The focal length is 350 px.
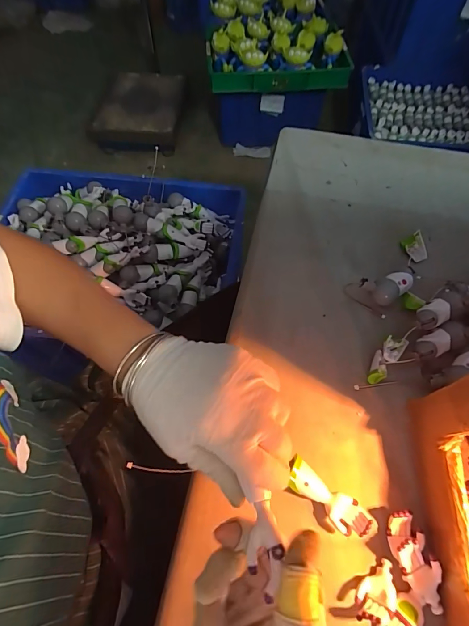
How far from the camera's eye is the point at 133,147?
1641mm

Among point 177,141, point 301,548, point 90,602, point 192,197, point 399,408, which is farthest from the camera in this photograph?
point 177,141

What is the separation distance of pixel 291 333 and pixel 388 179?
34.4 centimetres

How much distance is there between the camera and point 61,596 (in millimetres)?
259

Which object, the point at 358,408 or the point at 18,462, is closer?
the point at 18,462

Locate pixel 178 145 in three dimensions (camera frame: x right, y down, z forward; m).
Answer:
(-0.286, -0.869, 1.771)

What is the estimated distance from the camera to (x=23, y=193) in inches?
31.41

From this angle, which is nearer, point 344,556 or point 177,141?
point 344,556

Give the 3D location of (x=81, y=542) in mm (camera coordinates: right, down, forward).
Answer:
(-124, 185, 290)

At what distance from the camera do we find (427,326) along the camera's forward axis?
0.428 metres

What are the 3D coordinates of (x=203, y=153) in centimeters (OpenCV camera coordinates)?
(-16.3, -83.4, 178.6)

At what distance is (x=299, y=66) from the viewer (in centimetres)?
132.8

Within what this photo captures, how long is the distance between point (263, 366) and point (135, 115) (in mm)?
1809

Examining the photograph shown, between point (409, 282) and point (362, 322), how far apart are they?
8.6 cm

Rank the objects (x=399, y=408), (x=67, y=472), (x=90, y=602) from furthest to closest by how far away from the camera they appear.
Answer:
(x=399, y=408) → (x=90, y=602) → (x=67, y=472)

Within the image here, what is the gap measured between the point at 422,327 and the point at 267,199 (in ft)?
1.003

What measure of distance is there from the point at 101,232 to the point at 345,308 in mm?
471

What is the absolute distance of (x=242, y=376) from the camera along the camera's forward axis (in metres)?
0.248

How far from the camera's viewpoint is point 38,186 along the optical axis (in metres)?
0.791

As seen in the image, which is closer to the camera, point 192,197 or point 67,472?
point 67,472

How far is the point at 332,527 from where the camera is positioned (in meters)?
0.361

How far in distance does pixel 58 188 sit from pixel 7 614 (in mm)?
804

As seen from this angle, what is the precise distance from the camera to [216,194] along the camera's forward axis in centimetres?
78.8
